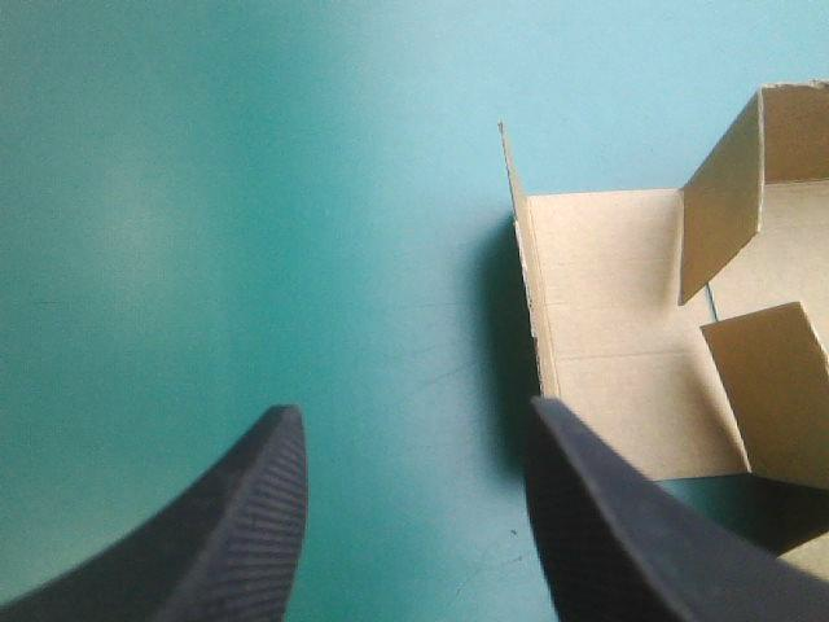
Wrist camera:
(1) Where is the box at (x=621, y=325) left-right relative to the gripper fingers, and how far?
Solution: 12.7 centimetres to the right.
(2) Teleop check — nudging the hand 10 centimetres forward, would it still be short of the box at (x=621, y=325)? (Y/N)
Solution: Y.
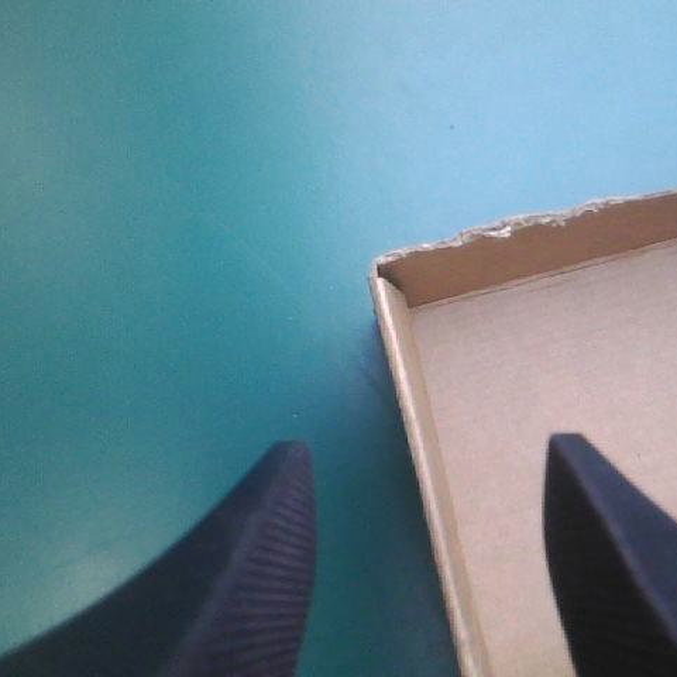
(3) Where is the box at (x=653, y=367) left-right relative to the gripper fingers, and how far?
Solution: 10.5 centimetres to the right.
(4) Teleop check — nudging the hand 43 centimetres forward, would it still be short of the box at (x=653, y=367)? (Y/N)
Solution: N.
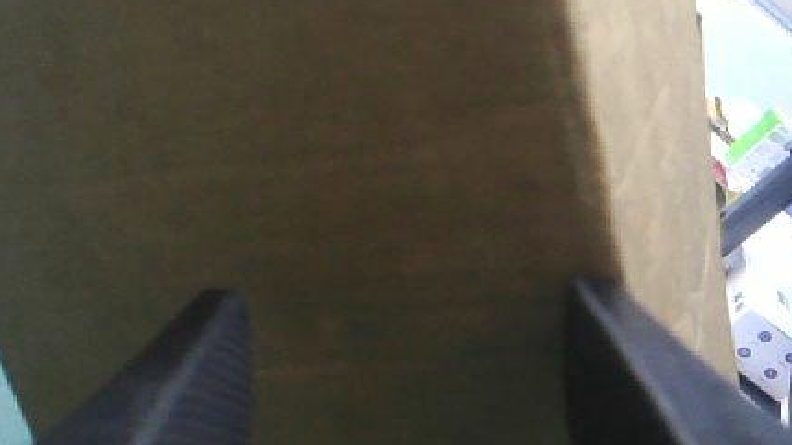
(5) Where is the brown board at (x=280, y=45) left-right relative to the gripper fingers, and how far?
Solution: 1.6 centimetres to the left.
